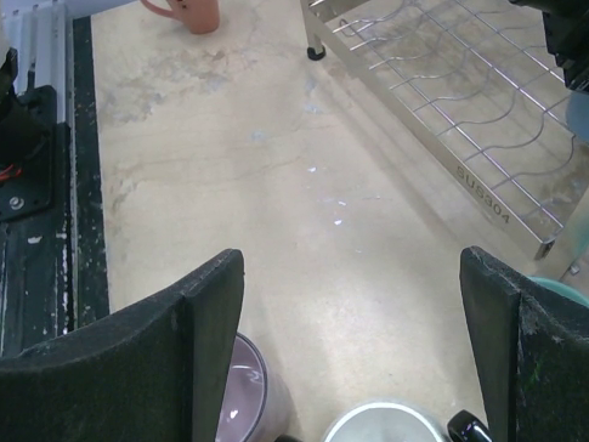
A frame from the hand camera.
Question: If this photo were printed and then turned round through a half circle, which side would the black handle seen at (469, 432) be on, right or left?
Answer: left

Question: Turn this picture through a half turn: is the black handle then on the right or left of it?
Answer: left

